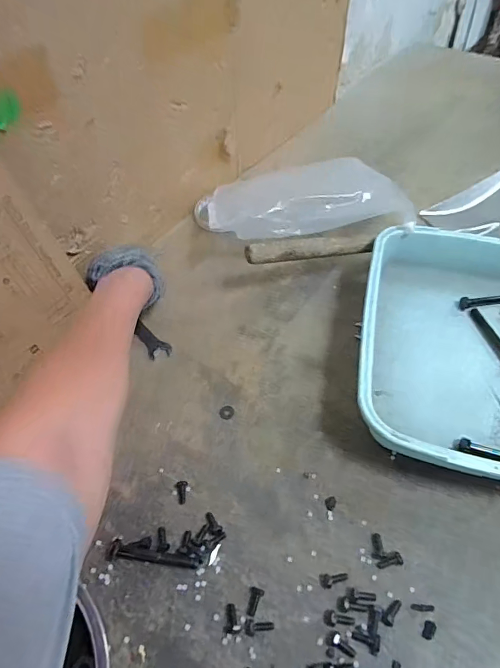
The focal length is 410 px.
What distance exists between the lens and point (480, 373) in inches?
18.32

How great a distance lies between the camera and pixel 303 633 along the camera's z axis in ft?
1.040

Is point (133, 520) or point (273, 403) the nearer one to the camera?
point (133, 520)

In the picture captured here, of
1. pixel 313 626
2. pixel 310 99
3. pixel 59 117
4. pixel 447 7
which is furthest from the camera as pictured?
pixel 447 7

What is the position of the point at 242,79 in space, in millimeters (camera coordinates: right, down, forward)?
(-11, -396, 649)

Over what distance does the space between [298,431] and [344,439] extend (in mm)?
47

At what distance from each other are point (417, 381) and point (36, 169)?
1.532 ft

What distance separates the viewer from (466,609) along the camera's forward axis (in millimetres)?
324

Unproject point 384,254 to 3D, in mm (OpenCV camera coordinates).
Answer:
(171, -100, 522)

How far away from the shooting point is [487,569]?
1.118 ft

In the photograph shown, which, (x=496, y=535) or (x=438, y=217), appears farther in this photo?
(x=438, y=217)

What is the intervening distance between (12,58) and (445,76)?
0.978 meters

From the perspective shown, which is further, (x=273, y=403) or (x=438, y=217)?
(x=438, y=217)

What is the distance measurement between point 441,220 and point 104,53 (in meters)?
0.525

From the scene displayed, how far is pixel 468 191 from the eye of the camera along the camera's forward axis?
0.660 m

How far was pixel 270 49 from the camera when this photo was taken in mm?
685

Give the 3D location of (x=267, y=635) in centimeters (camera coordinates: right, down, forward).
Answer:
(1.4, 23.6, 31.7)

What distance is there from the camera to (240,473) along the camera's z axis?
0.401 meters

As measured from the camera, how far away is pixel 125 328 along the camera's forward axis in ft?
1.223

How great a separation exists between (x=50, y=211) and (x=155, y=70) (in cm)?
23.0

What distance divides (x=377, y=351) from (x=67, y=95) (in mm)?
438

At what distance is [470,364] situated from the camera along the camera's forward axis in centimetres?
47.4

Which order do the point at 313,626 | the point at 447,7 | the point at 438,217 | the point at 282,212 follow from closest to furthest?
the point at 313,626, the point at 282,212, the point at 438,217, the point at 447,7
